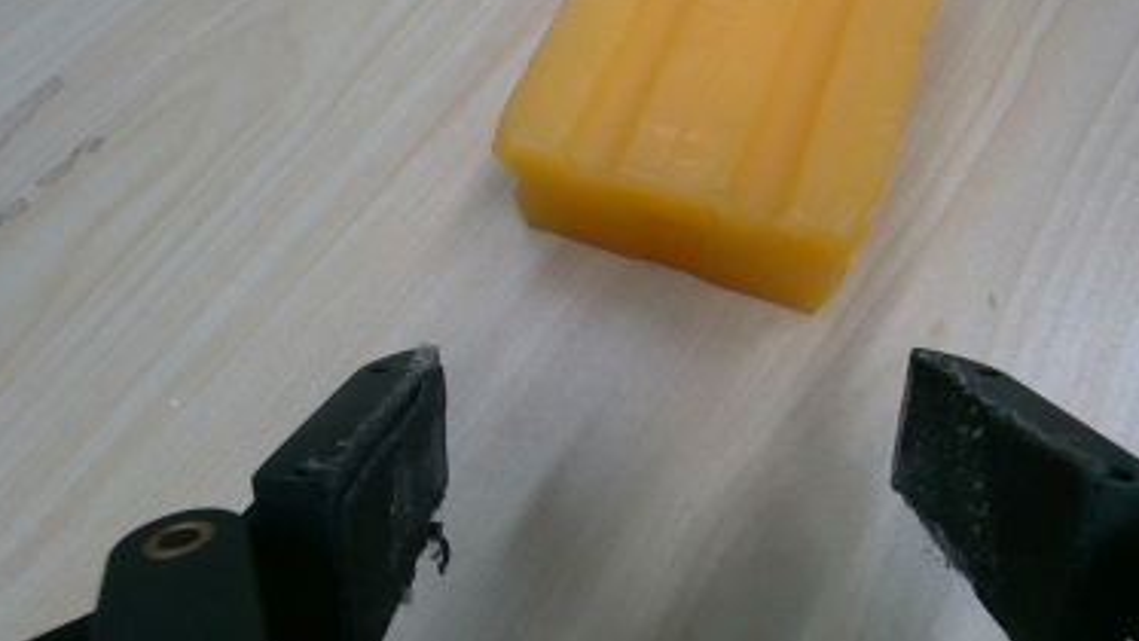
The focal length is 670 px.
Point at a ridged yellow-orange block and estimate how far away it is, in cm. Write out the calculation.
Position in the image: (700, 126)
Opposite edges: (538, 48), (889, 151)
Apparent size = √((889 − 538)² + (151 − 48)²) = 366 px
Real size ≈ 6.9 cm
Depth = focal length × real size ÷ apparent size = 670 × 6.9 ÷ 366 = 12.6 cm
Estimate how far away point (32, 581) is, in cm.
13.2
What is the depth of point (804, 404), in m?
0.133
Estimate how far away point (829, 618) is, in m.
0.119
